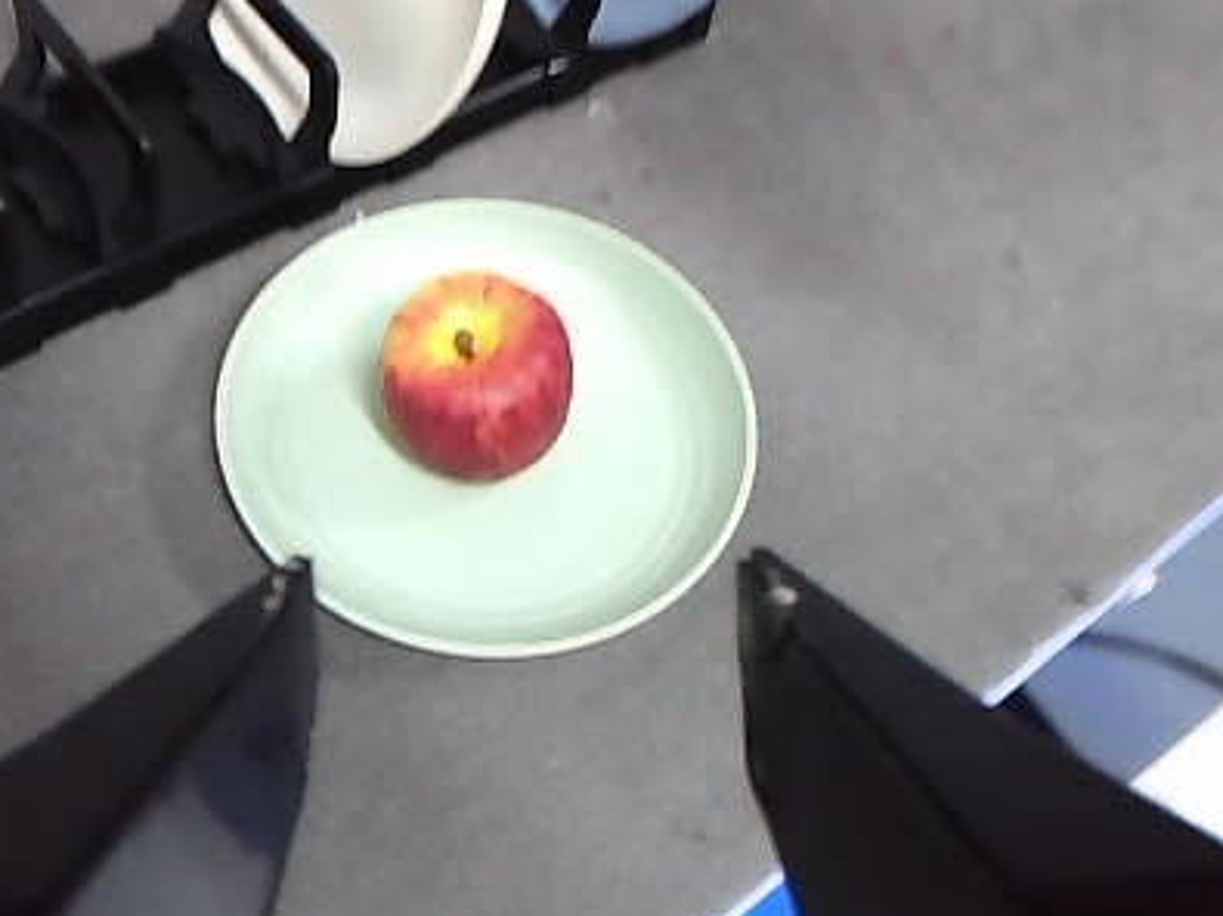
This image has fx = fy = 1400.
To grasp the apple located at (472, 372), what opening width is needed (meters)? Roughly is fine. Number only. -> 0.07
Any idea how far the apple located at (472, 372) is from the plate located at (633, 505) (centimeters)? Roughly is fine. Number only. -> 9
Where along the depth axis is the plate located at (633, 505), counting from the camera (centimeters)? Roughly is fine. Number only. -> 52
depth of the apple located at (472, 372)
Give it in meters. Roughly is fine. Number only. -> 0.48
